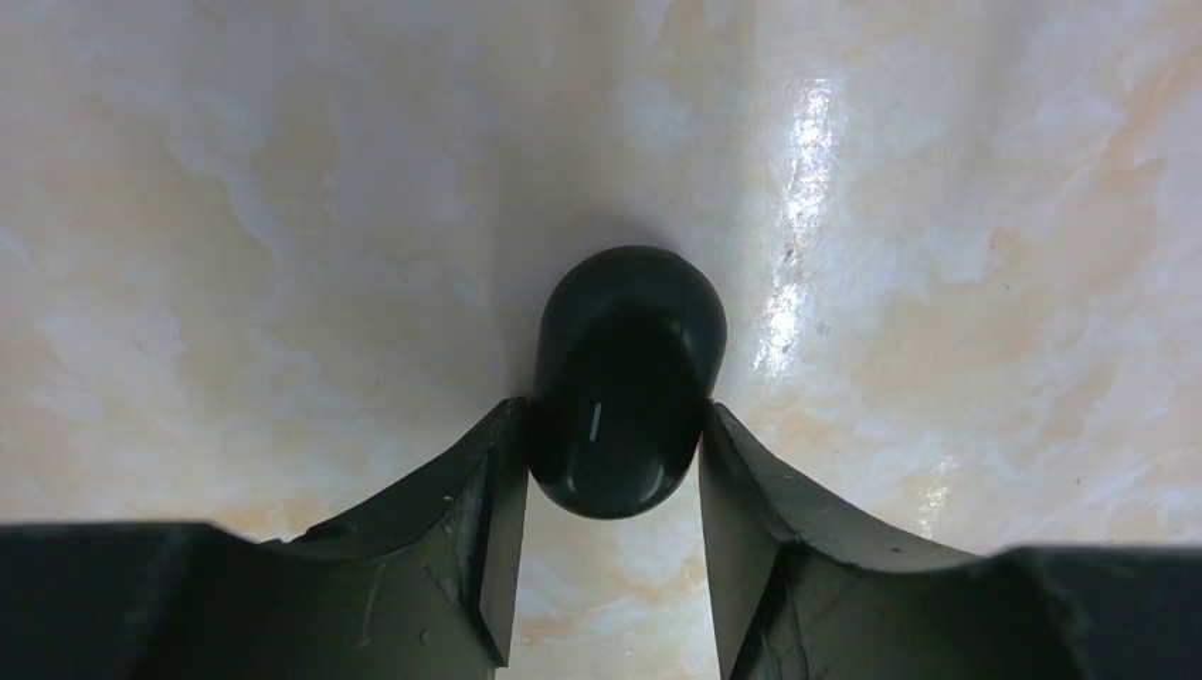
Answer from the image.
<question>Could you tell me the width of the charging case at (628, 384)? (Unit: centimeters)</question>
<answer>3.7 cm</answer>
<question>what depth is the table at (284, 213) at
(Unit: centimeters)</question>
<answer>12.2 cm</answer>
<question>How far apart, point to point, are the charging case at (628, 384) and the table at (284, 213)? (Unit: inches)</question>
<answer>3.0 in</answer>
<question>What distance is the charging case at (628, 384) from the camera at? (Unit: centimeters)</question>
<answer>12.4 cm</answer>
